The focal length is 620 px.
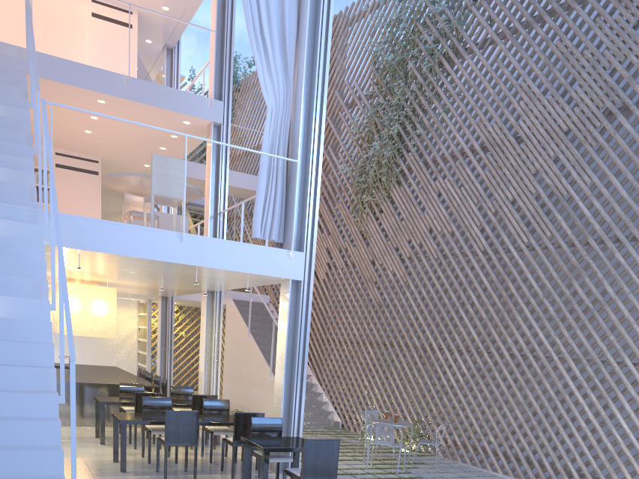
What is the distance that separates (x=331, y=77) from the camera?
7.64 m

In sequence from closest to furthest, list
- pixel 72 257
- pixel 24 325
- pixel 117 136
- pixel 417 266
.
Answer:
1. pixel 24 325
2. pixel 72 257
3. pixel 417 266
4. pixel 117 136

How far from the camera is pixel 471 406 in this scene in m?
6.65

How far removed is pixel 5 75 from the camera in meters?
4.88

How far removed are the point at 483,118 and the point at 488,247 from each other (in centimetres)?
97

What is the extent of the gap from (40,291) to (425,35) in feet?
14.2

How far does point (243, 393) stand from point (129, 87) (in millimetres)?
3202

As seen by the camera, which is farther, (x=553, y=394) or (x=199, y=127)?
(x=199, y=127)

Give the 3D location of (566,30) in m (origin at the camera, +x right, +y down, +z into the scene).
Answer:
(1.68, -1.31, 5.00)

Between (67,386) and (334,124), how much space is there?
12.9 feet

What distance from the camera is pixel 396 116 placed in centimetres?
620

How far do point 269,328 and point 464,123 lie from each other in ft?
10.4

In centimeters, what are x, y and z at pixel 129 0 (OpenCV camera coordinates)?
(-171, -198, 690)

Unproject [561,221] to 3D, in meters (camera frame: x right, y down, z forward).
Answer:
(1.66, -0.11, 4.56)

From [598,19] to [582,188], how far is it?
3.30ft

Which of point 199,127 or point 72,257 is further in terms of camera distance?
point 199,127

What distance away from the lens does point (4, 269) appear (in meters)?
3.02

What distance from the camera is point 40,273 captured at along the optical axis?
3.08 m

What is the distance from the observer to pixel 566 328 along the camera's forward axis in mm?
4364

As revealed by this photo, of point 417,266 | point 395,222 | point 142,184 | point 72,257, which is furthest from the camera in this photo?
point 395,222

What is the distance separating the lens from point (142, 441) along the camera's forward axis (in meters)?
4.03

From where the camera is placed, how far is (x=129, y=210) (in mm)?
4701
